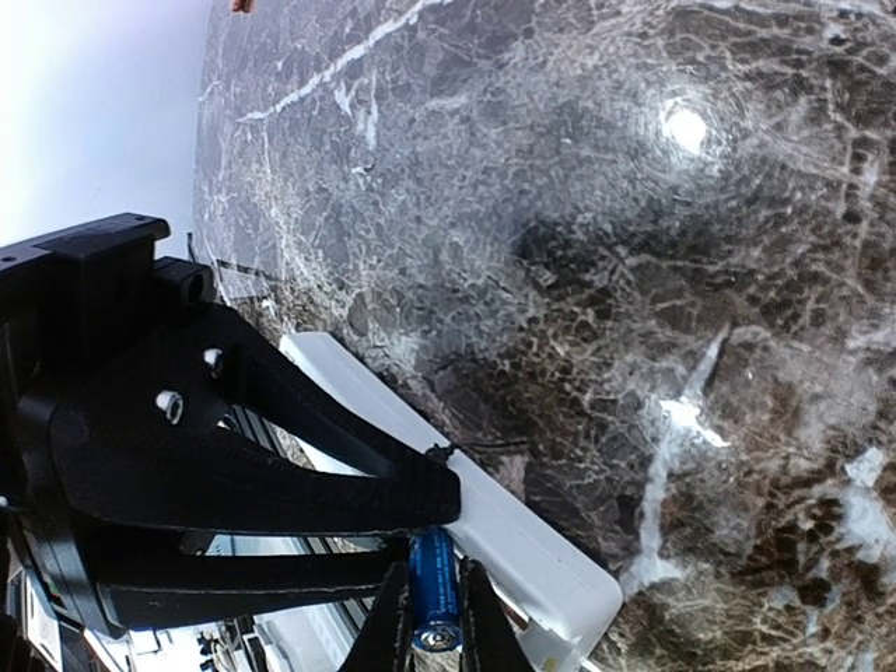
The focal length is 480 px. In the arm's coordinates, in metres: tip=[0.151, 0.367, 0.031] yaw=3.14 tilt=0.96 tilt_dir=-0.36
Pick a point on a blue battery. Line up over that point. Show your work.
Blue battery: at (434, 573)
Where the gripper would land: (436, 580)
Gap right in the picture ≈ 0.002 m
Gap up in the picture ≈ 0.004 m
Picture right, in the arm's axes = (cos(yaw), sin(yaw)) = (cos(3.14), sin(3.14)) = (-1.000, 0.002)
Picture up, in the arm's axes = (-sin(yaw), cos(yaw)) = (-0.002, -1.000)
Move = gap right × picture right + gap up × picture up = 0.002 × (-1.000, 0.002) + 0.004 × (-0.002, -1.000) = (-0.002, -0.004) m
New position = tip + move = (0.151, 0.367) + (-0.002, -0.004) = (0.149, 0.363) m
Distance to move = √((-0.002)² + (-0.004)²) = 0.004 m
Lined up before moving (within 0.02 m)? 0.004 < 0.02, so yes
